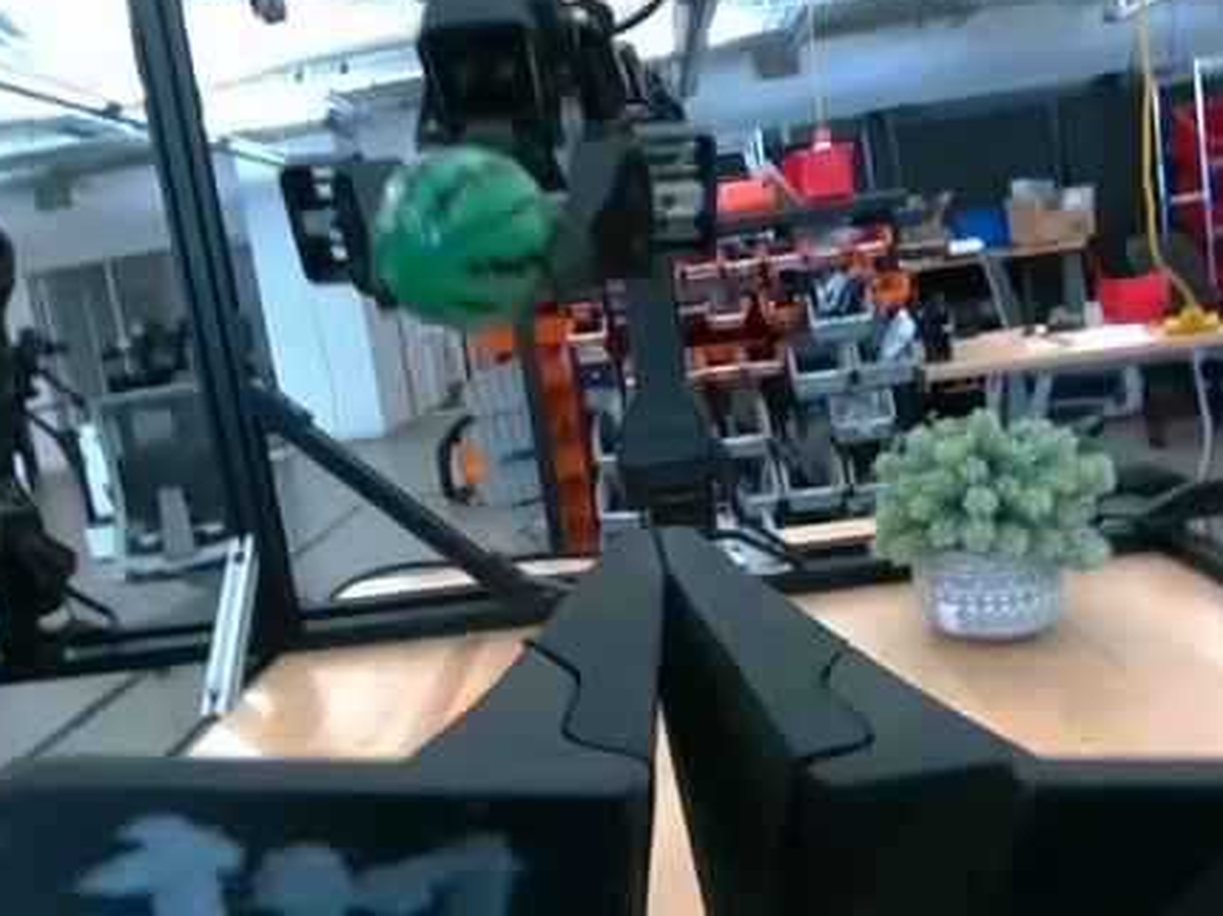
Query: Width across the striped green ball at (465, 214), please. [centimetres]
Result: 5.8 centimeters
